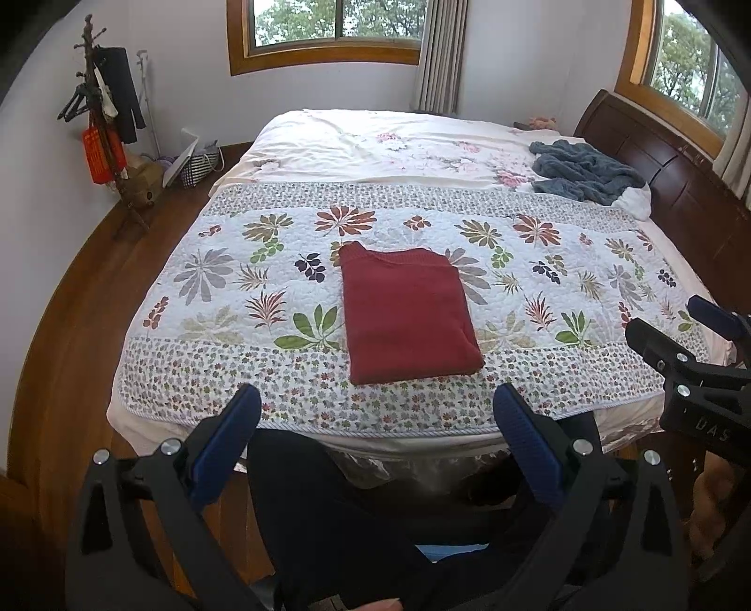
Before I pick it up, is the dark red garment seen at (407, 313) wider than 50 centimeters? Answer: no
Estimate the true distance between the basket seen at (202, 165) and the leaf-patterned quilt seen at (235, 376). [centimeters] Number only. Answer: 210.8
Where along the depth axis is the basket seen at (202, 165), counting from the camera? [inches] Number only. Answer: 68.4
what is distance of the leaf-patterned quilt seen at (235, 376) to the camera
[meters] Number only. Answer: 0.447
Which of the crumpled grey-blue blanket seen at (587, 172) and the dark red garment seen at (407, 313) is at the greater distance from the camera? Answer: crumpled grey-blue blanket
